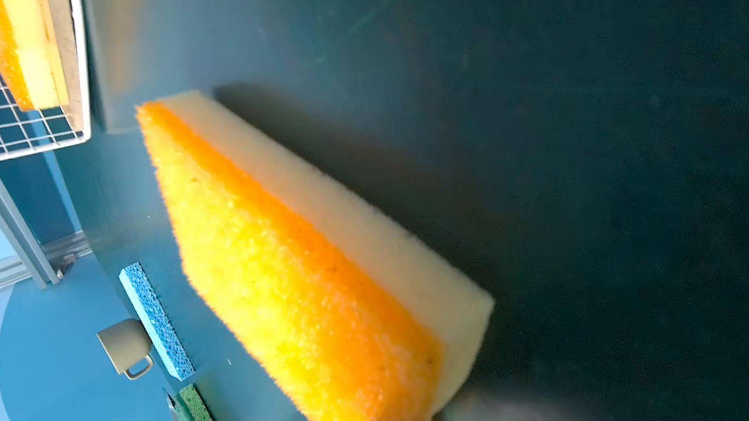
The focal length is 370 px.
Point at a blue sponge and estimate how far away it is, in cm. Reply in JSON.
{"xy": [135, 281], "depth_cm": 36.7}
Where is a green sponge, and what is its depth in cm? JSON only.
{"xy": [193, 414], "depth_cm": 41.6}
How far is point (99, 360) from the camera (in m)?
0.677
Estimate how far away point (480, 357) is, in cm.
8.4
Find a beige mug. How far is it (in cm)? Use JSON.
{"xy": [123, 338], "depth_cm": 55.1}
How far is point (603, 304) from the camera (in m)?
0.060
